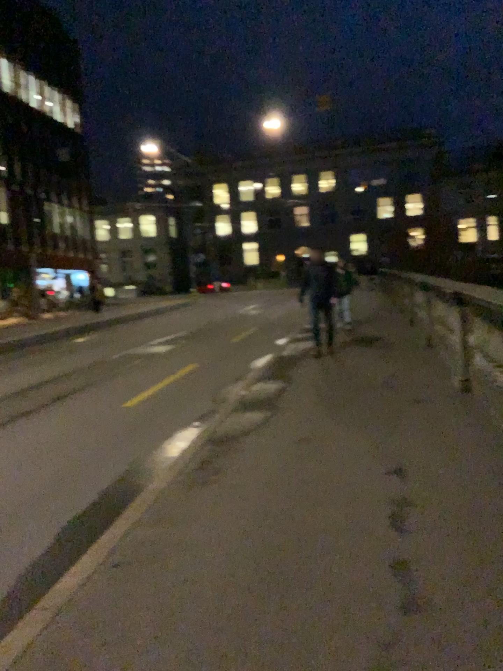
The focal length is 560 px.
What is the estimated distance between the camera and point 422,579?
2590 millimetres

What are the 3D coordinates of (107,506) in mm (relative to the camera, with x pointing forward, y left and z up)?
(4094, 1041, -1294)

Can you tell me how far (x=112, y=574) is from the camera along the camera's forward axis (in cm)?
299

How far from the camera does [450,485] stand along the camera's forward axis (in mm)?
3582

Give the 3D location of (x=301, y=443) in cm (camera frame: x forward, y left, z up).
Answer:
(490, -44, -100)

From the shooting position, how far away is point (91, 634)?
2.48m

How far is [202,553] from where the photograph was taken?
309 cm

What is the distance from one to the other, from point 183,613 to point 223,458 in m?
2.18

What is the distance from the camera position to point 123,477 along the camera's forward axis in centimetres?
470

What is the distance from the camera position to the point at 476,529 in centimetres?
298

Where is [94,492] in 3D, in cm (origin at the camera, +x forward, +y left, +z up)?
(442, 123, -129)

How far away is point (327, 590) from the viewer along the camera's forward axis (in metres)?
2.61

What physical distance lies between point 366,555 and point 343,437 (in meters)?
2.06

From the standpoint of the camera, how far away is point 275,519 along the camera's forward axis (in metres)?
3.41

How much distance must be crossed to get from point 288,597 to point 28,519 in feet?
7.45
